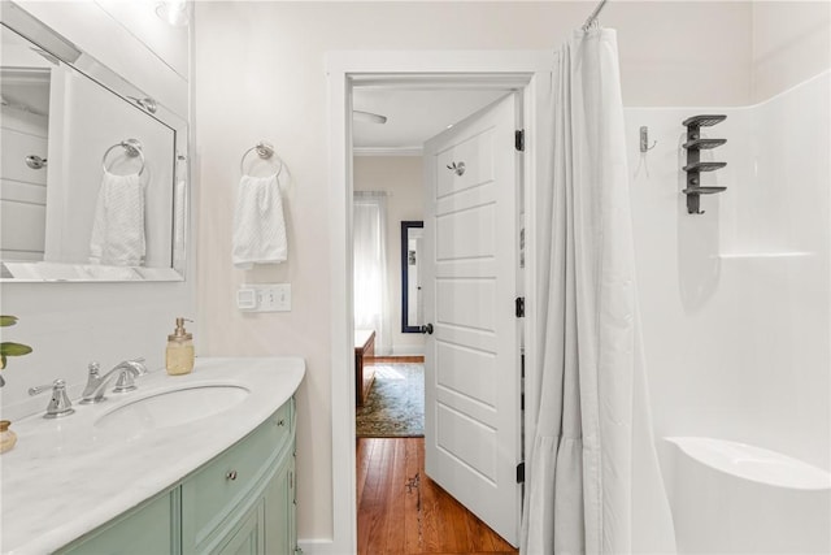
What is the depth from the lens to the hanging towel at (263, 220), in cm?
159.8
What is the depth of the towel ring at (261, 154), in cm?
165.2
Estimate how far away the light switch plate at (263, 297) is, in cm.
167.1
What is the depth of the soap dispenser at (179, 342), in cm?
136.8
